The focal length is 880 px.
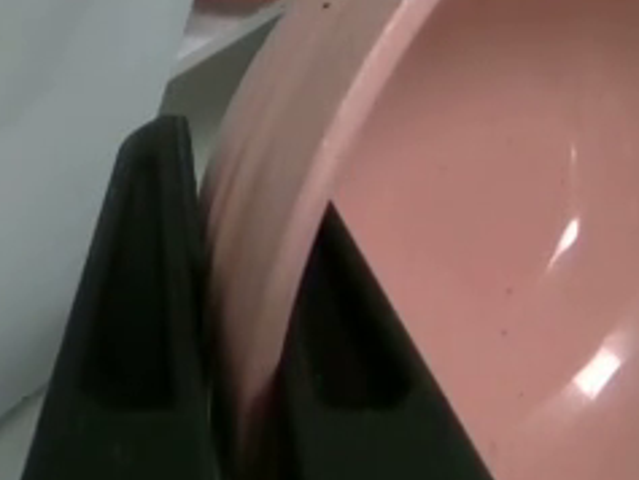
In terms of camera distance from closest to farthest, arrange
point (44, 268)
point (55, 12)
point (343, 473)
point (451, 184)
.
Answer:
point (343, 473) < point (451, 184) < point (55, 12) < point (44, 268)

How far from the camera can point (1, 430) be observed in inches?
27.77

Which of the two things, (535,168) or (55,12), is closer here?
(535,168)

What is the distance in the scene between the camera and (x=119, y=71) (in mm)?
368

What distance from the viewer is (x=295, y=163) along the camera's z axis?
8.5 cm

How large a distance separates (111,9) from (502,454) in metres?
0.23

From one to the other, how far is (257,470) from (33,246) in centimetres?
36.6

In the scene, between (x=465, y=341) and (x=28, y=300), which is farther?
(x=28, y=300)

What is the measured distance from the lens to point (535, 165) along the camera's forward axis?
6.67 inches

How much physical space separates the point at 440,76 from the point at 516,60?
0.048 ft

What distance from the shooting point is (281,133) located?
0.298 feet

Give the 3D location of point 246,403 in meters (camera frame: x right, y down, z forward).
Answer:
(-0.007, 0.015, 0.082)

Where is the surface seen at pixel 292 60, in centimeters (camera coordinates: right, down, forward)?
(-0.3, -2.0, 9.9)

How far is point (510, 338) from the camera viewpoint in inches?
6.95

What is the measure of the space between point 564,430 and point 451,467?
0.12 m

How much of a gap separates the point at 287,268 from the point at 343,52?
0.02 meters

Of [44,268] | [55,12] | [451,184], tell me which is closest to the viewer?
[451,184]

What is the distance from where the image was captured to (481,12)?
146mm

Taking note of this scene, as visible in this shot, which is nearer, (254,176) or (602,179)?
(254,176)

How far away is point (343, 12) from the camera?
0.09 metres

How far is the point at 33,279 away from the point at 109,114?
0.12 m

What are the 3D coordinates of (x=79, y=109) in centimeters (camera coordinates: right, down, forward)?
(-10.1, -5.5, 36.1)

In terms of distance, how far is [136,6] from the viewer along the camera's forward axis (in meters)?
0.34
